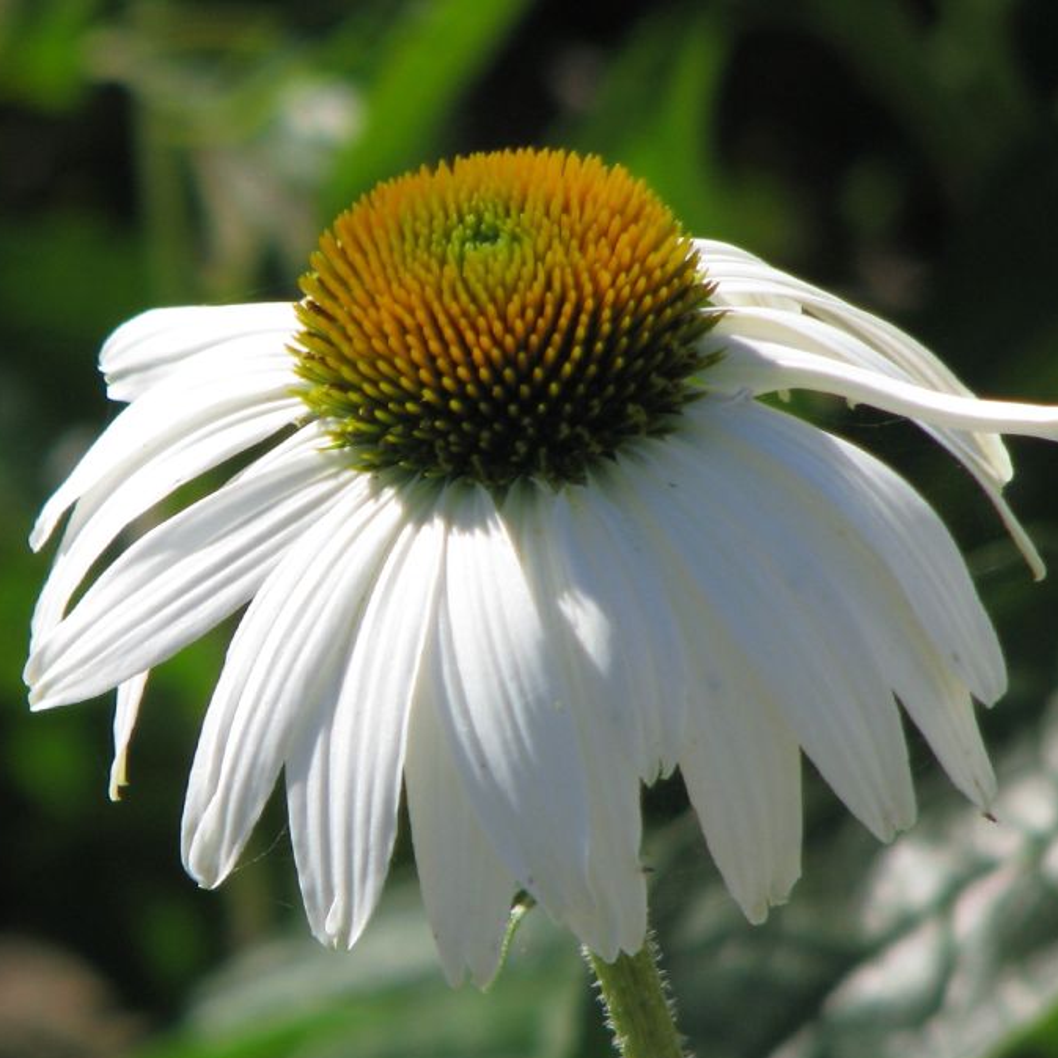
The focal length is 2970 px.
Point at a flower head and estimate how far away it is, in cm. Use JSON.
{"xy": [529, 551], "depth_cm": 23.4}
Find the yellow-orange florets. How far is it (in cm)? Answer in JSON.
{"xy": [500, 319], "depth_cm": 25.3}
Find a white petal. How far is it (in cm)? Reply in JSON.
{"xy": [593, 722], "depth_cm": 22.0}
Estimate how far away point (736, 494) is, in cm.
23.2
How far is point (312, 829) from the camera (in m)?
0.23
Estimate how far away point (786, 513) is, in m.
0.23
